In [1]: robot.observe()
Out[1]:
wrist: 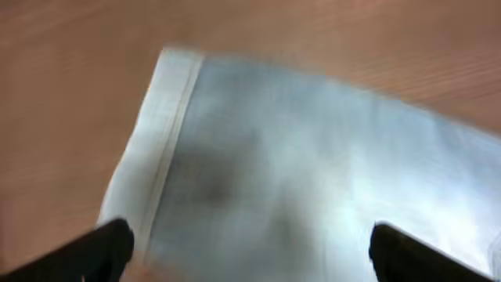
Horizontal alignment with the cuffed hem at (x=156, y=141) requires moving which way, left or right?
Left.
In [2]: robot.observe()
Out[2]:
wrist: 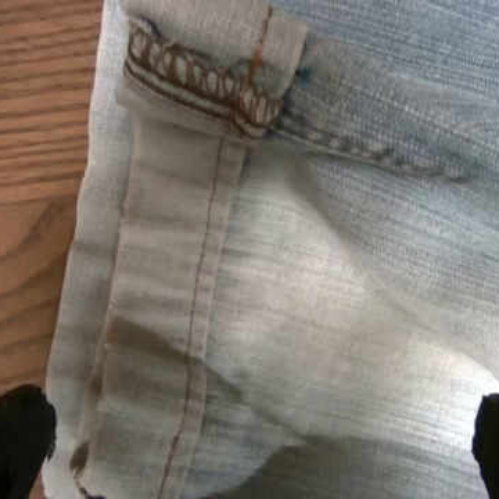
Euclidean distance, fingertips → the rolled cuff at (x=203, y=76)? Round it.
10 cm.
